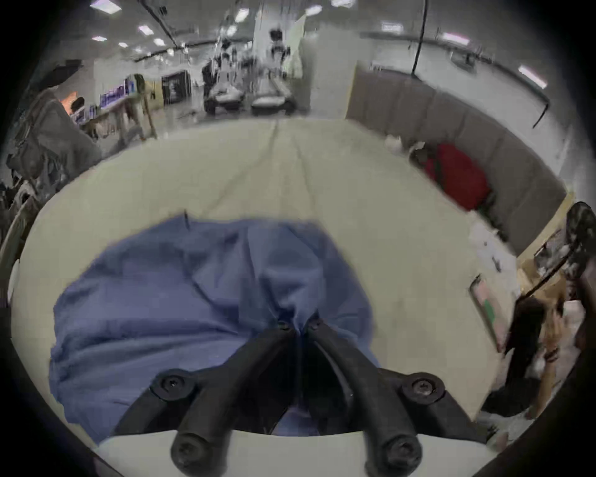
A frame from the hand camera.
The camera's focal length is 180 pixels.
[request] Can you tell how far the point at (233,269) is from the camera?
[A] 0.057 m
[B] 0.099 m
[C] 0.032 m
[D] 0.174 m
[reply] [D] 0.174 m
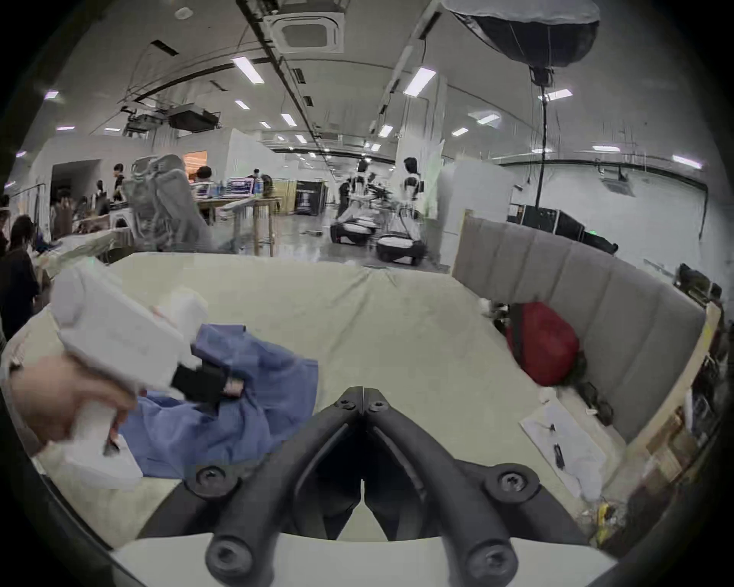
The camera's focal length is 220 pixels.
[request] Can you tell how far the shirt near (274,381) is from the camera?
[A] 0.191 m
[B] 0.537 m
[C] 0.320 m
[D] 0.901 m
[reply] [C] 0.320 m
